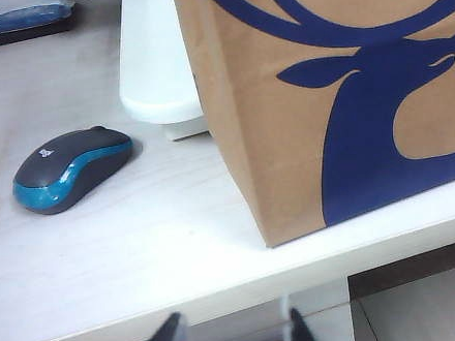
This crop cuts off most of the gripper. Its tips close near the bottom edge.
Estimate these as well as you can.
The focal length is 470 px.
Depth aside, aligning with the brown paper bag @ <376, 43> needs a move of 5.5 cm right and 0.6 cm up.
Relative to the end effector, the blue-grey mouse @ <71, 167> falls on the left.
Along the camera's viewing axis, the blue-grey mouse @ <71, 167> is 34.6 cm out.
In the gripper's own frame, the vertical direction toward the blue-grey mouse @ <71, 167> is down.
